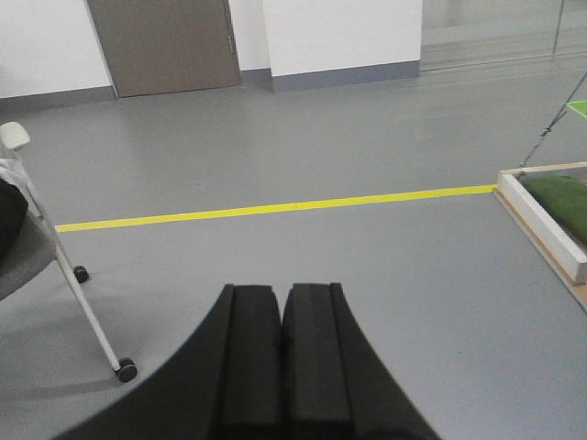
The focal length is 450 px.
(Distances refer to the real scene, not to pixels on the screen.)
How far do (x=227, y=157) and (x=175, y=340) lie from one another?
116.5cm

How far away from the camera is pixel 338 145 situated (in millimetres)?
2231

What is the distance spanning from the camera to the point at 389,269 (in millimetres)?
1427

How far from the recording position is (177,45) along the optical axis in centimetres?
314.4

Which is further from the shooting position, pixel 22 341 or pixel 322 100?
pixel 322 100

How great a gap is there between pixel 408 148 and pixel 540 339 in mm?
1147

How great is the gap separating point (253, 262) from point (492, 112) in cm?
157.5

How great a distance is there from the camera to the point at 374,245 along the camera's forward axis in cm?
154.1

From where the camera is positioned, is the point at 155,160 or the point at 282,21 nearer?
the point at 155,160

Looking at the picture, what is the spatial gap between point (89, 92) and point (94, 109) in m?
0.209

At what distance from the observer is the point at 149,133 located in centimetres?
267.7

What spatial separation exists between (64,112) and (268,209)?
84.81 inches

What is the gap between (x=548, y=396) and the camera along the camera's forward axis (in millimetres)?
1014

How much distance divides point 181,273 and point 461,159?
1.273 metres

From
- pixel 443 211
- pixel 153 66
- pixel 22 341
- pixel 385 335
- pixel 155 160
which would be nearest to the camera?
pixel 385 335

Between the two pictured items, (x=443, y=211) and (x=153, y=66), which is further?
(x=153, y=66)

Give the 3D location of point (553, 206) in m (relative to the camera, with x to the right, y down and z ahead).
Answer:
(0.876, 0.022, 1.484)

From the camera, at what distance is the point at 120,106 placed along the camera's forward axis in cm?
318.5

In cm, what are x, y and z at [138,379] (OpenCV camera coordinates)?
(-37.2, 46.4, 117.7)

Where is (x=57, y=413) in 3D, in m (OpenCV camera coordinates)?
(-0.558, 0.528, 1.126)

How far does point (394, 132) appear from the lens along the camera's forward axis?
228.1 cm

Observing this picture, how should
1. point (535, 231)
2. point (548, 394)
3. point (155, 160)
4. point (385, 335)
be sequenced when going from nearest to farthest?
point (548, 394), point (385, 335), point (535, 231), point (155, 160)

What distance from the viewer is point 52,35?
310.3 cm
